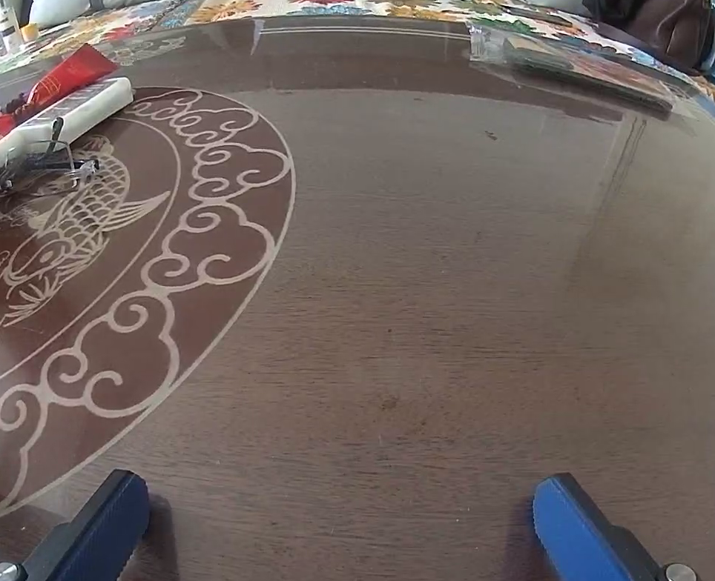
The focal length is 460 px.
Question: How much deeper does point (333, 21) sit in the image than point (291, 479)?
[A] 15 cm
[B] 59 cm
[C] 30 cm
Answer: [C] 30 cm

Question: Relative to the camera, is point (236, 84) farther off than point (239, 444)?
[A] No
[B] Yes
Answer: [B] Yes

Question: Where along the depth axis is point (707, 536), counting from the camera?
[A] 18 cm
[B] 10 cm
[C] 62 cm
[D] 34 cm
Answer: [B] 10 cm

